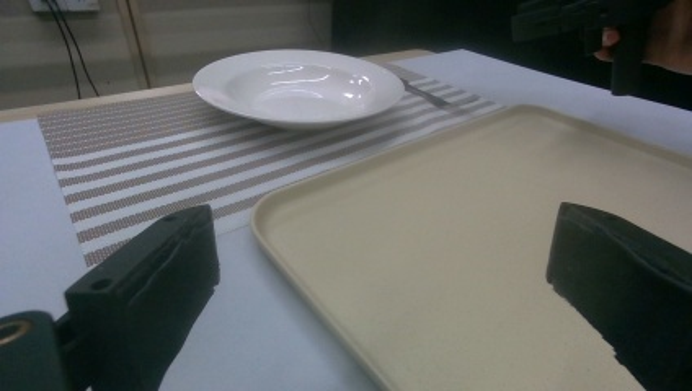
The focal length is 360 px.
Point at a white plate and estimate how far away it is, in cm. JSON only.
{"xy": [291, 88], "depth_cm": 41.9}
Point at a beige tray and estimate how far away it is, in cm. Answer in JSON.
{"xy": [407, 238], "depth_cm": 23.0}
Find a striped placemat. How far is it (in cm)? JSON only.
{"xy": [154, 157], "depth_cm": 29.1}
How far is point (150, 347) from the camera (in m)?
0.07
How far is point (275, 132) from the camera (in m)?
0.34
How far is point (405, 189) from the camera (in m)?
0.27
